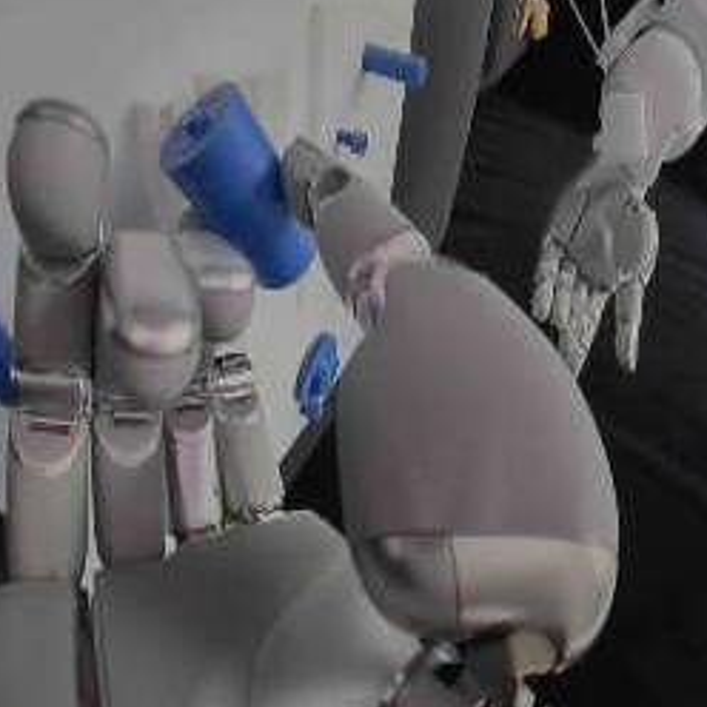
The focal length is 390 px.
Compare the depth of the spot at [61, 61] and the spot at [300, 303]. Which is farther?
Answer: spot at [300, 303]
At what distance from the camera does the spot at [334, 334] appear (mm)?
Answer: 394
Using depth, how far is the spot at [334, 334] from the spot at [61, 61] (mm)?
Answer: 327
